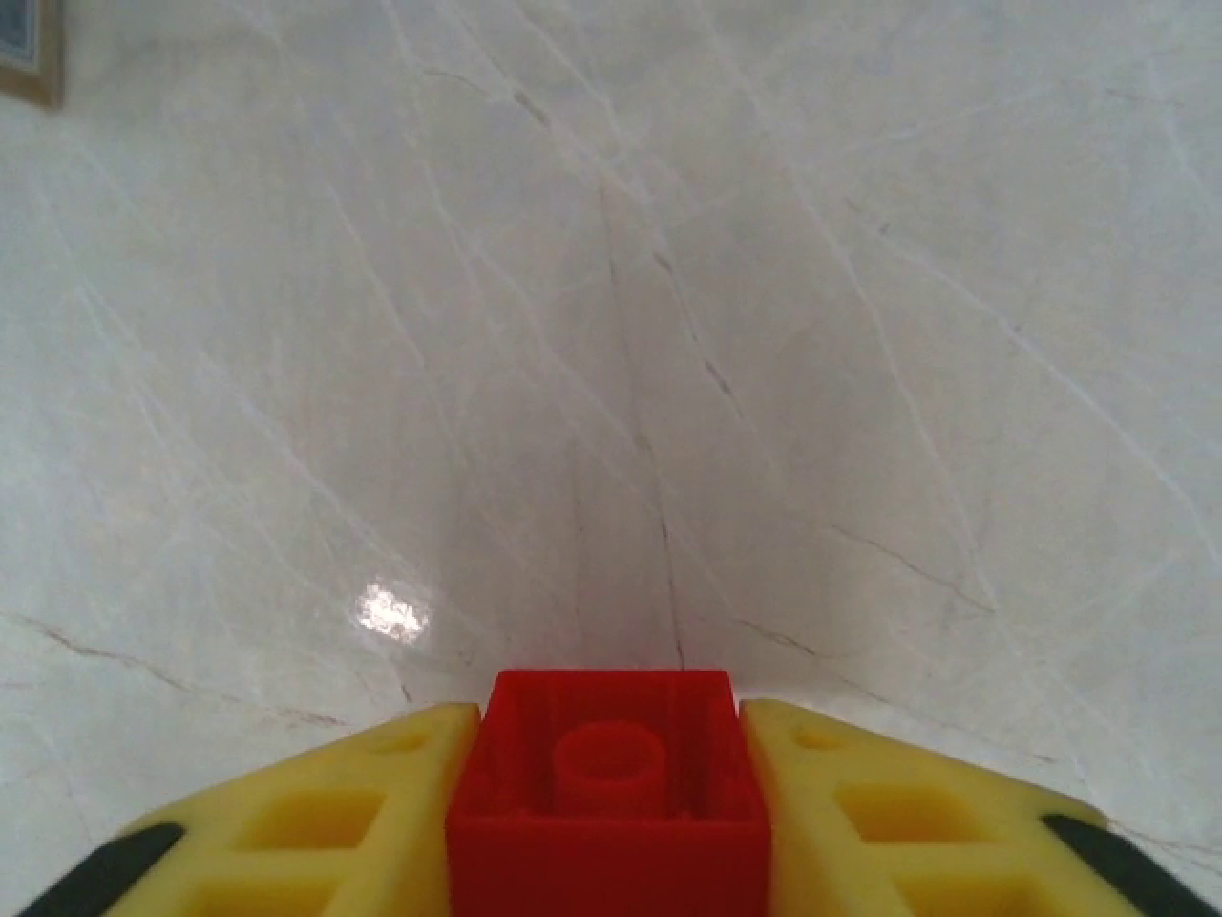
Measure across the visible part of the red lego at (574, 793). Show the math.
Physical span ~ 3.0 cm
Endpoints: (457, 793), (760, 793)
Span in pixels = 760 - 457 = 303 px
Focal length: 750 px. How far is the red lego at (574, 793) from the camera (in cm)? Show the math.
Distance = focal length * physical span / span in pixels = 750 * 3.0 / 303 = 7.4 cm
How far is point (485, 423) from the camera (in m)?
0.097
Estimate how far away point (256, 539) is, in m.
0.104
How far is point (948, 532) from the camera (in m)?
0.095
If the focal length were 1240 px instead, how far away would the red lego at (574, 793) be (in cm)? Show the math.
Distance = focal length * physical span / span in pixels = 1240 * 3.0 / 303 = 12.3 cm
